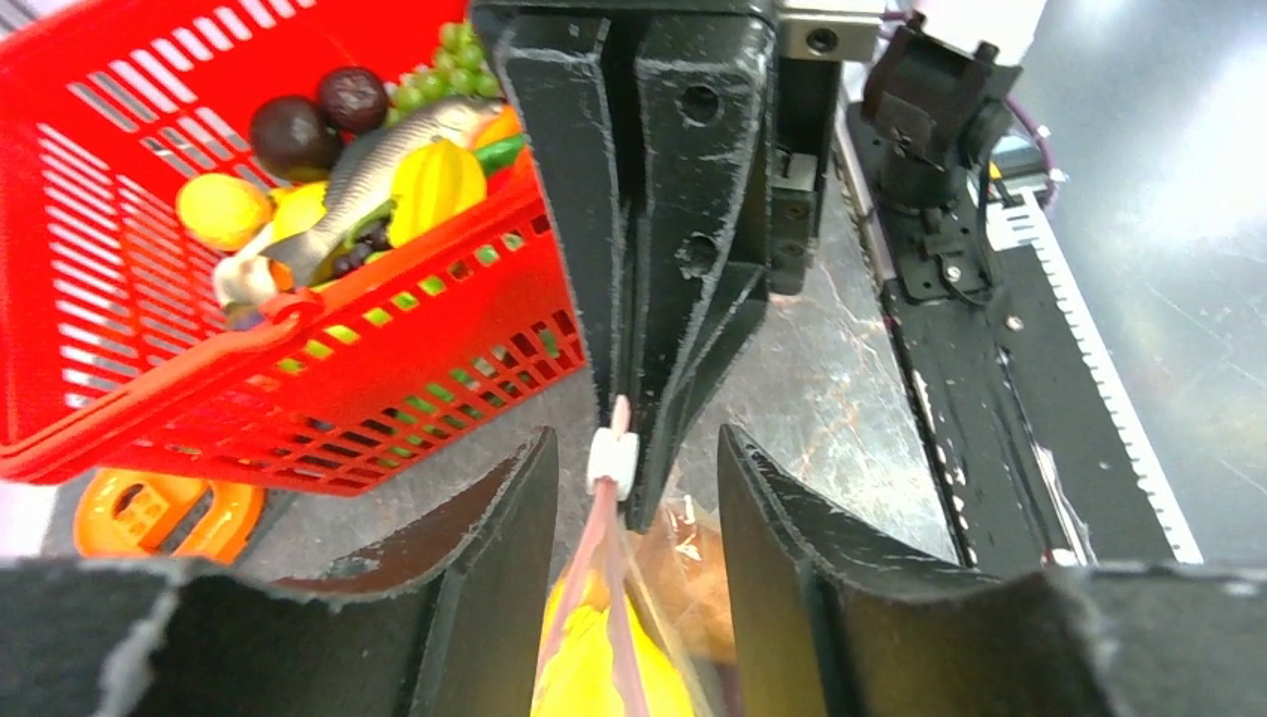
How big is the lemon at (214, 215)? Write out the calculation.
True size ≈ 5.5 cm
Endpoints: (194, 236), (247, 183)
Apparent size = √((247 - 194)² + (236 - 183)²) = 75 px
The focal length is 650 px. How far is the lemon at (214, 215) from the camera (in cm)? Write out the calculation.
Distance from the camera = focal length · true size / apparent size = 650 · 5.5 / 75 = 47.7 cm
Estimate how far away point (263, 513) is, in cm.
49.6
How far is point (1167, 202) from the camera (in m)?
0.477
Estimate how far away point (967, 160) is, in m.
0.416
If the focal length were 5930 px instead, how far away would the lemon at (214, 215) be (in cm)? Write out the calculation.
Distance from the camera = focal length · true size / apparent size = 5930 · 5.5 / 75 = 434.9 cm
